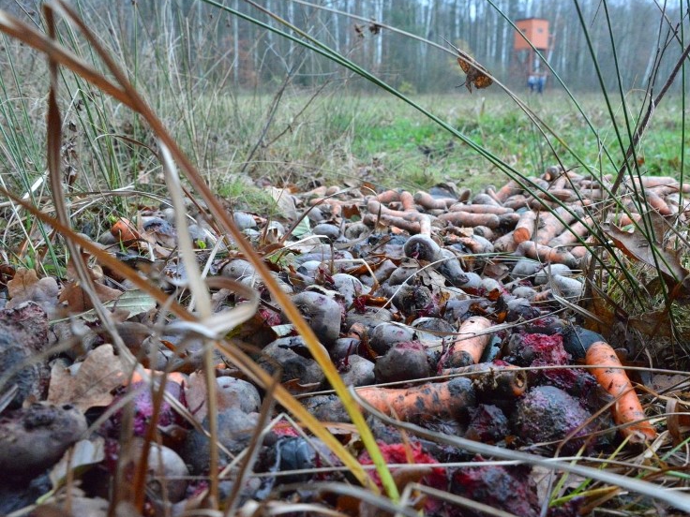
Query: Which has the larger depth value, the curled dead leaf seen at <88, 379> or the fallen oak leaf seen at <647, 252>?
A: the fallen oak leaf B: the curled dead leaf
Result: A: the fallen oak leaf
